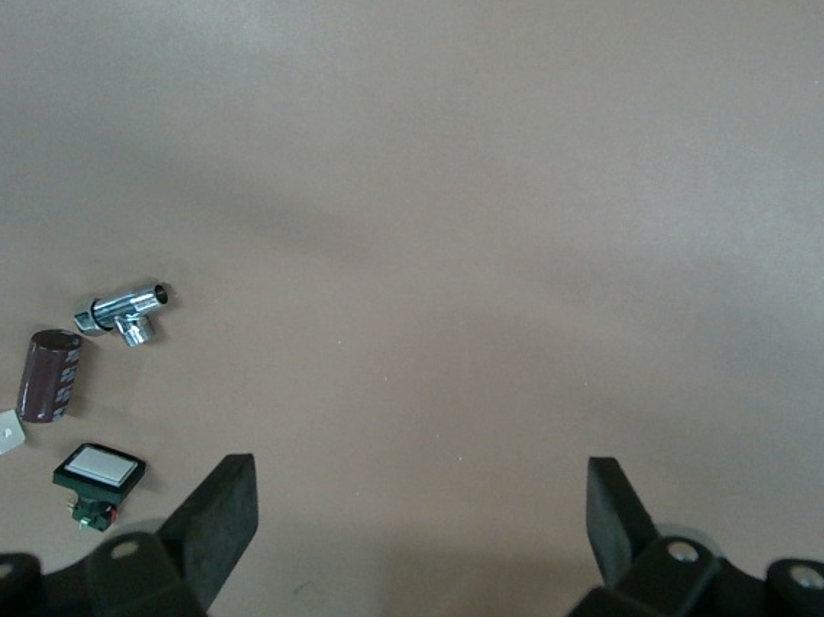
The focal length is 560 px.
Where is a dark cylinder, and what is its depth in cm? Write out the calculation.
Position in the image: (54, 349)
Edge pixels: (38, 422), (58, 330)
Size in the image = sqrt((58 - 38)**2 + (422 - 330)**2) = 94 px
True size ~ 6.6 cm
Distance from the camera = focal length * true size / size in the image = 560 * 6.6 / 94 = 39.3 cm
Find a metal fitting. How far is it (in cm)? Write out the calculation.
Position in the image: (125, 312)
Edge pixels: (118, 296), (131, 345)
Size in the image = sqrt((131 - 118)**2 + (345 - 296)**2) = 51 px
True size ~ 3.5 cm
Distance from the camera = focal length * true size / size in the image = 560 * 3.5 / 51 = 38.4 cm
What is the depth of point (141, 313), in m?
0.38
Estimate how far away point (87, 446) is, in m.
0.42
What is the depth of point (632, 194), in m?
0.38
